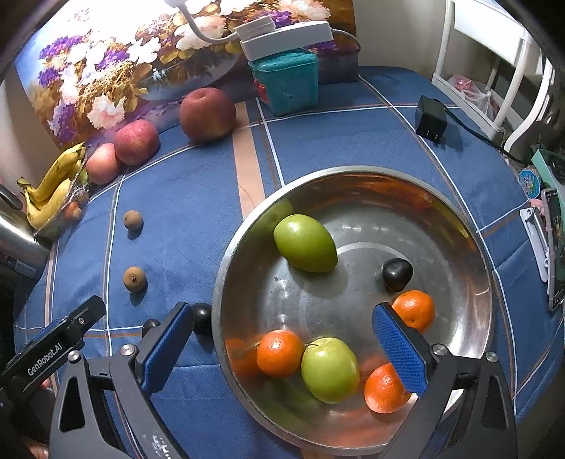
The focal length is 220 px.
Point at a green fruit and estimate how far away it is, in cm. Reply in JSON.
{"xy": [303, 241], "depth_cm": 15.7}
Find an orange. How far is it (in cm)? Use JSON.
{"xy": [279, 351], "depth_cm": 13.1}
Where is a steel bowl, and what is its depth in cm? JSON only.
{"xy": [379, 214], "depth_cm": 18.8}
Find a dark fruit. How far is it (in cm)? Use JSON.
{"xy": [397, 271], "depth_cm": 15.0}
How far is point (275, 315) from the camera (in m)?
0.171
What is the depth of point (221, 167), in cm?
24.0
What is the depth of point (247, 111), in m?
0.286
